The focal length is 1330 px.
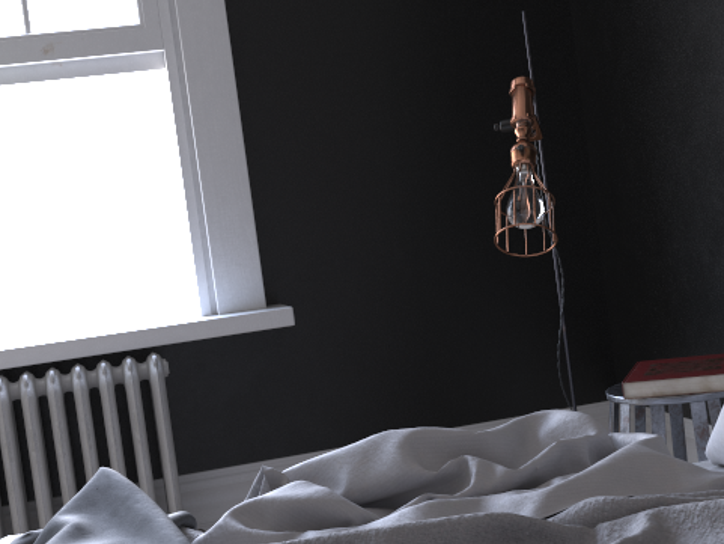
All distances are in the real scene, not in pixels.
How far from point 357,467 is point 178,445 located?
2.77 meters

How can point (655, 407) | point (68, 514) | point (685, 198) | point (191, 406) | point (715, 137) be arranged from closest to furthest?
point (68, 514)
point (655, 407)
point (715, 137)
point (685, 198)
point (191, 406)

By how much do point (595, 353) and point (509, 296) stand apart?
1.43ft

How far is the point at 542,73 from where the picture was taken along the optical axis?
532 cm

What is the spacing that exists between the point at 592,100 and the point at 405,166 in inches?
31.0

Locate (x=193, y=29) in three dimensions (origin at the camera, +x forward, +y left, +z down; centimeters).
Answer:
(490, 61, -89)

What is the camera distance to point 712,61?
422 centimetres

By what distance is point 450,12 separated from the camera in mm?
5242

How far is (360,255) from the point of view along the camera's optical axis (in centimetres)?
518

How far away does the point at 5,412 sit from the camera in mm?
4555

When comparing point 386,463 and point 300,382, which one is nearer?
point 386,463

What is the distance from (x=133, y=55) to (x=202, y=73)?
10.6 inches

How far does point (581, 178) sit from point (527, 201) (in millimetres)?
1696

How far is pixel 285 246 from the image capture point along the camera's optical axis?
202 inches

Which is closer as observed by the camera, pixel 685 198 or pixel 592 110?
pixel 685 198

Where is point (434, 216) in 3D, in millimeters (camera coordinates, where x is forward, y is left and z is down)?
(5242, -286, -219)

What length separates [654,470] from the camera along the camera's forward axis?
214cm

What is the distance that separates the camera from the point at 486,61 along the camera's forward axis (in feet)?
17.3

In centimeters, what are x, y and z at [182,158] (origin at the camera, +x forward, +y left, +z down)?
(493, 66, -41)

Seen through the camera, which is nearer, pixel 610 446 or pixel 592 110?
pixel 610 446

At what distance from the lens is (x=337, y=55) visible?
515cm

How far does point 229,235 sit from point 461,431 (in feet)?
8.78

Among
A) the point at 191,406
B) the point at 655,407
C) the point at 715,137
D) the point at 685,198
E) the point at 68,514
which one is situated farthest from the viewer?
the point at 191,406
